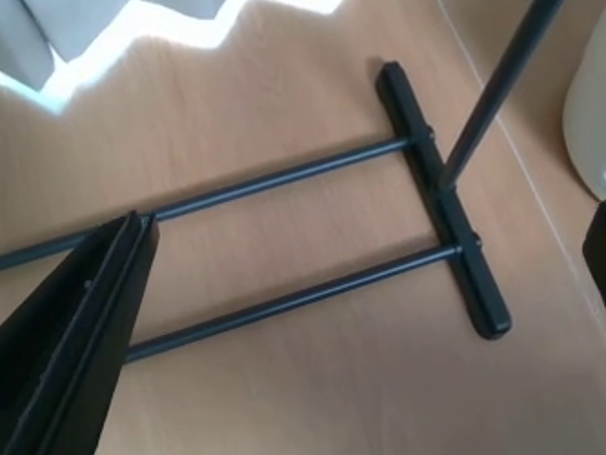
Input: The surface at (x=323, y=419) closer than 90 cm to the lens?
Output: yep
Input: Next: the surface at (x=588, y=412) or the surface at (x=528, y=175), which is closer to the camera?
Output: the surface at (x=588, y=412)
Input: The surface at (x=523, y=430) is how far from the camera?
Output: 69.4 cm
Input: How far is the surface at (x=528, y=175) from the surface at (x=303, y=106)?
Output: 32.5 cm
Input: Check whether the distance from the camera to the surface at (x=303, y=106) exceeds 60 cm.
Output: yep
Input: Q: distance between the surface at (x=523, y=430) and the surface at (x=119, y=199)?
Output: 58.4 cm
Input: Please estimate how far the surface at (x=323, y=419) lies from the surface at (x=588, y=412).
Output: 32.3 cm
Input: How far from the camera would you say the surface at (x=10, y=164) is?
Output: 81.1 cm
